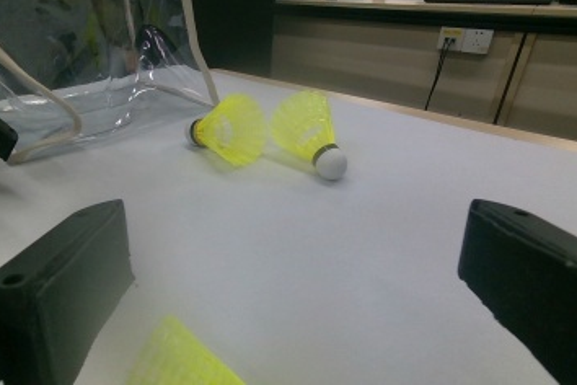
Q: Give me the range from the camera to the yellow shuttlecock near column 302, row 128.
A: Depth: 12.2in.
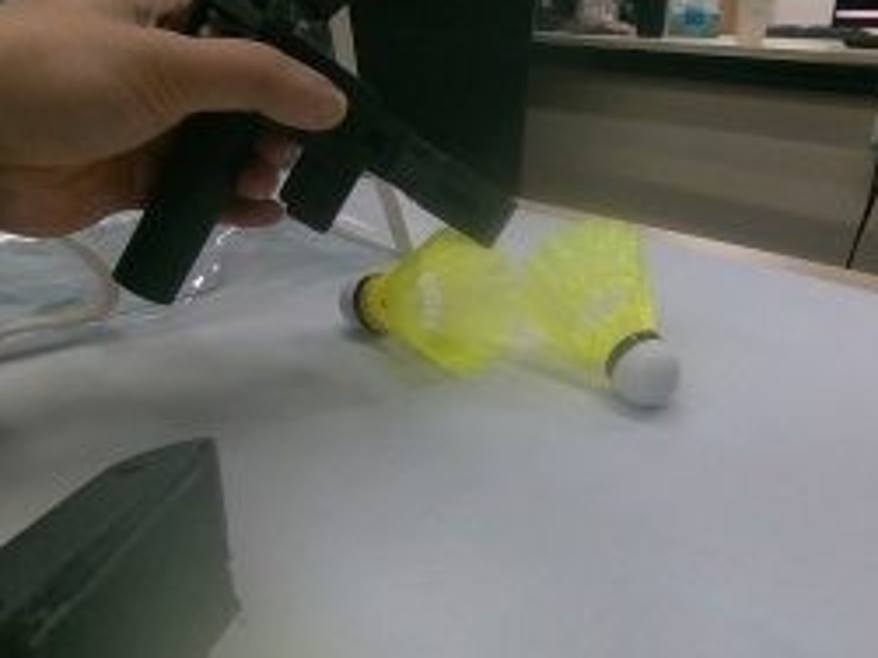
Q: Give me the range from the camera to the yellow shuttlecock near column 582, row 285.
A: Depth: 12.5in.
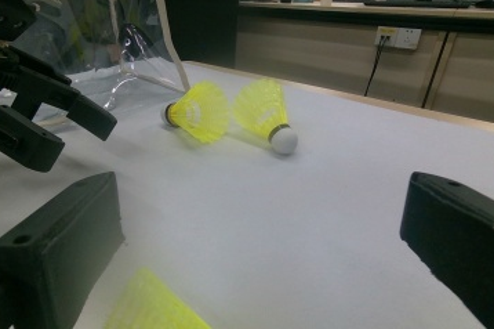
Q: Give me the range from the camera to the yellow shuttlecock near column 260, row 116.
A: Depth: 12.4in.
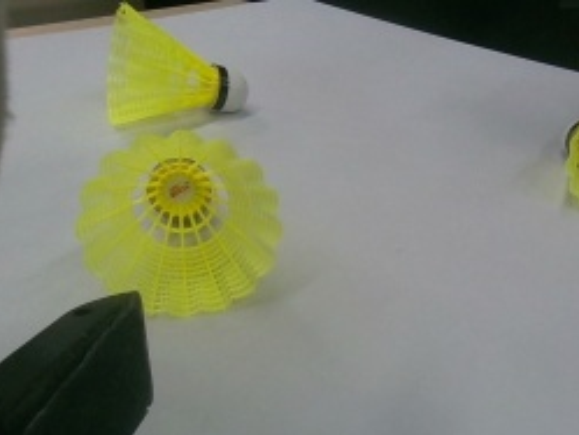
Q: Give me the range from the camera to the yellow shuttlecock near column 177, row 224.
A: Depth: 8.2in.
